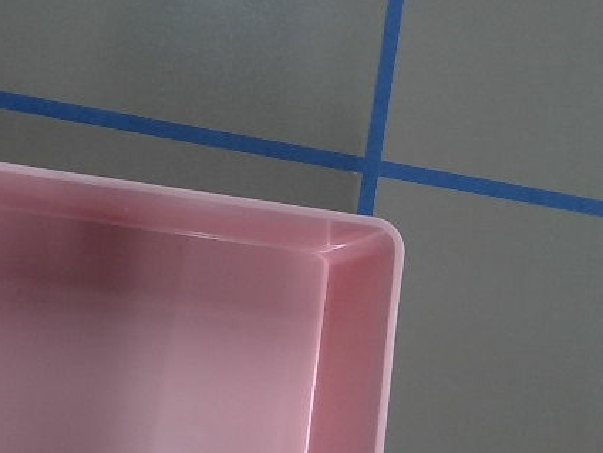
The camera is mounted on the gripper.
Quick one: the surface at (107, 54) nearer the lens than the surface at (364, 298)? (Y/N) Answer: N
What is the direct line distance between the surface at (107, 54) and the surface at (258, 376) in m? Leave out the unit. Answer: 0.216
depth of the surface at (602, 83) relative to the surface at (258, 376), how much more
[m] Leave out the unit. Answer: 0.062
